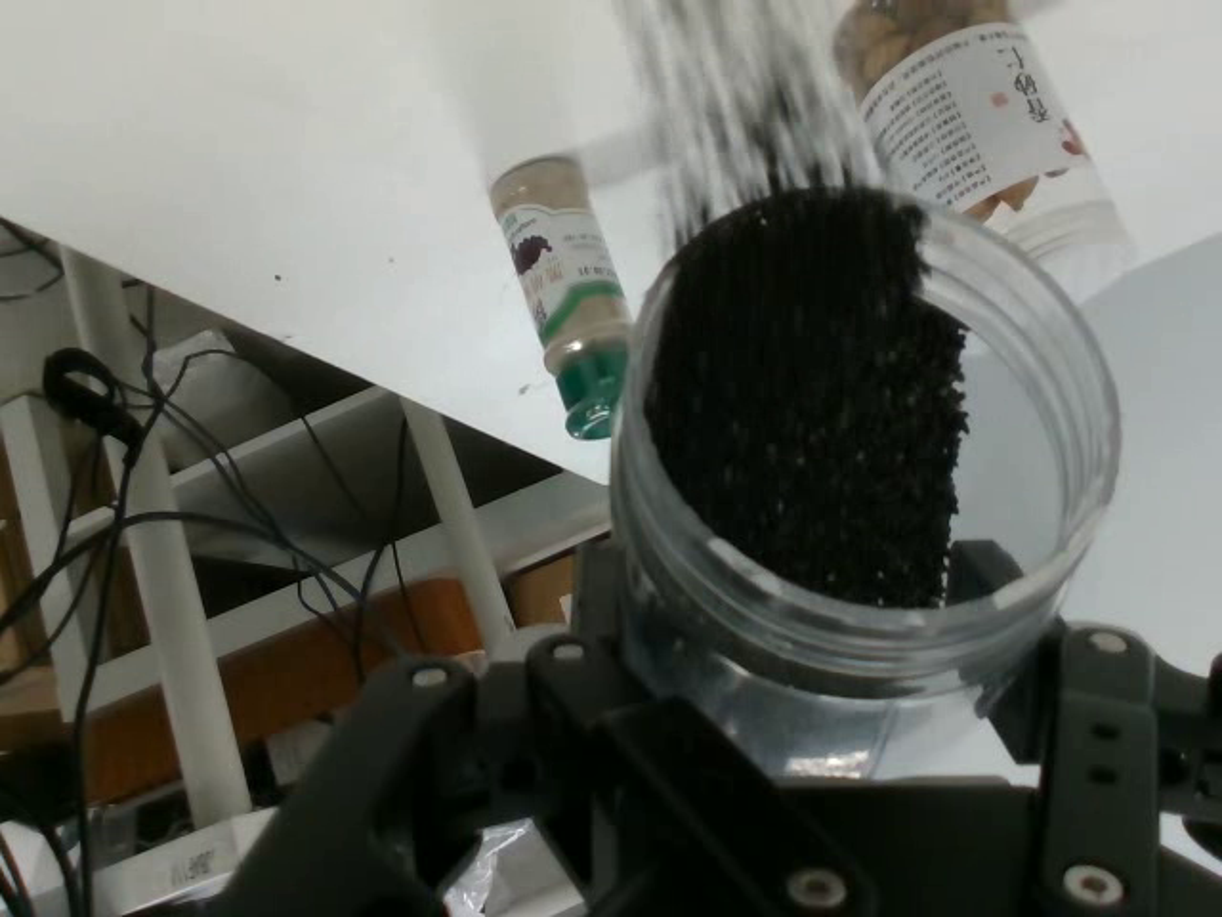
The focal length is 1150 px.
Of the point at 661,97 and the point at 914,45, the point at 661,97 is lower.
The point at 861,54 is 0.017 m above the tabletop.
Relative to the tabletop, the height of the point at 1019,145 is 0.077 m.
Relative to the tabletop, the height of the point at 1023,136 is 0.074 m.
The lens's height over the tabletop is 0.229 m.
